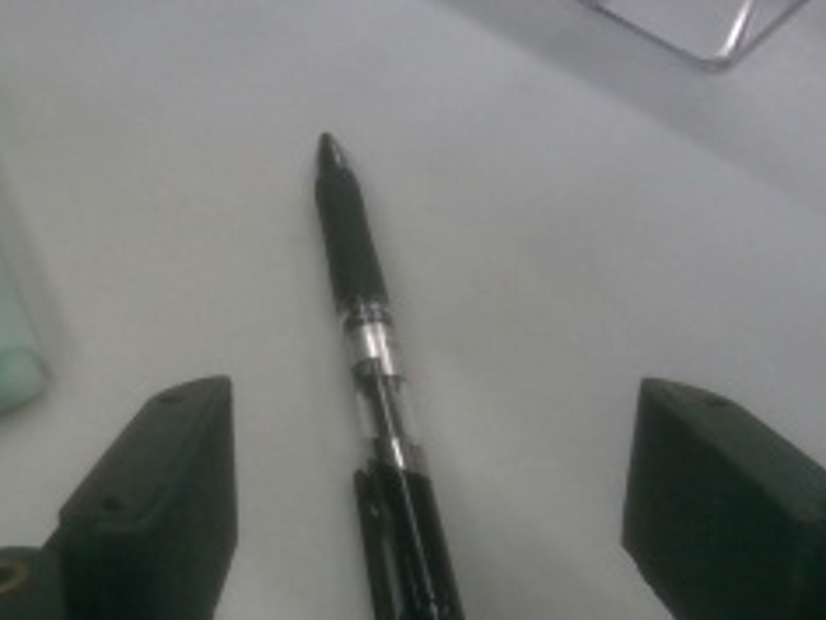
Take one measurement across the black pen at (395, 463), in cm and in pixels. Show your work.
Physical size ≈ 1.4 cm
Endpoints: (354, 473), (422, 457)
Size in pixels = sqrt((422 - 354)^2 + (473 - 457)^2) = 70 px
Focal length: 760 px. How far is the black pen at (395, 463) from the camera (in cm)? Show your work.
Depth = focal length * physical size / size in pixels = 760 * 1.4 / 70 = 15.2 cm
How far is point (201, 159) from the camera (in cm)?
20.2
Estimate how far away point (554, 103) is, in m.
0.204
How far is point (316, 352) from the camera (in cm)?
17.2
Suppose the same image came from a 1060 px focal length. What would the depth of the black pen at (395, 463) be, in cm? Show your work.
Depth = focal length * physical size / size in pixels = 1060 * 1.4 / 70 = 21.2 cm
